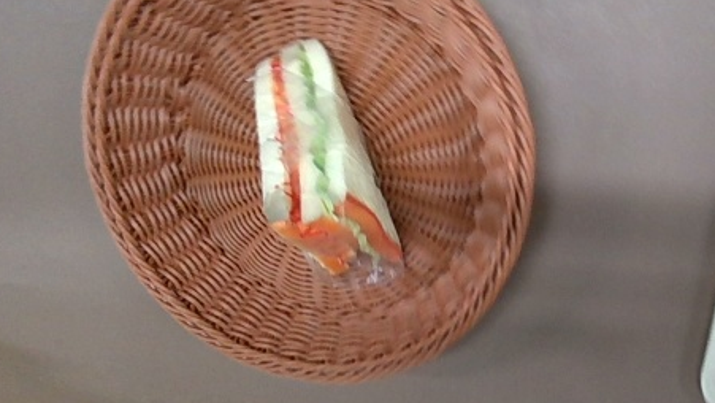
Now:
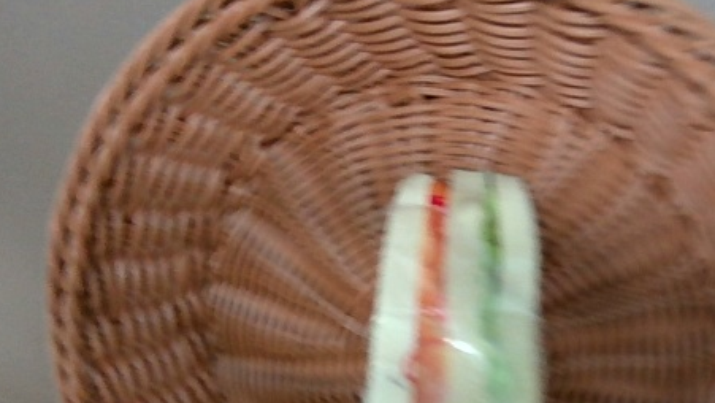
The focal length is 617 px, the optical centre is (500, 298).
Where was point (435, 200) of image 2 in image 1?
[275, 65]
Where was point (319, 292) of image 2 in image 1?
[248, 157]
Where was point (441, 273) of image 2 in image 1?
[284, 95]
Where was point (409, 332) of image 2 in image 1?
[273, 123]
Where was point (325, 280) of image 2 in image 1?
[248, 148]
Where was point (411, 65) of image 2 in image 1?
[239, 3]
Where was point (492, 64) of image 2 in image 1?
out of view
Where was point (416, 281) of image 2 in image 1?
[272, 102]
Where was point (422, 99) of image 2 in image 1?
[254, 20]
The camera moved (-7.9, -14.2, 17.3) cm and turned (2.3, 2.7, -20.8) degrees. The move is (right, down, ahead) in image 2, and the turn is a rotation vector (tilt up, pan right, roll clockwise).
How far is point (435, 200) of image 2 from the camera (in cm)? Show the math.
In image 1: (275, 65)
Lens distortion: small
Without the rotation = (275, 65) rotated by (-2.3, -2.7, 20.8) degrees = (340, 20)
Parallax in y = 20 - 200 = -180 px
Pixels from centre = 20 - 298 = -278 px
Depth = (focal length · move down - pixels from centre · move ahead) / parallax = (617 · (-14.2) - (-278) · 17.3) / (-180) = (-8761.4 - (-4809.4)) / (-180) = -3952 / (-180) = 22.0 cm
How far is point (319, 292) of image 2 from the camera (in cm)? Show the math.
In image 1: (248, 157)
Lens distortion: small
Without the rotation = (248, 157) rotated by (-2.3, -2.7, 20.8) degrees = (280, 94)
Parallax in y = 94 - 292 = -198 px
Pixels from centre = 94 - 298 = -204 px
Depth = (focal length · move down - pixels from centre · move ahead) / parallax = (617 · (-14.2) - (-204) · 17.3) / (-198) = (-8761.4 - (-3529.2)) / (-198) = -5232.2 / (-198) = 26.4 cm
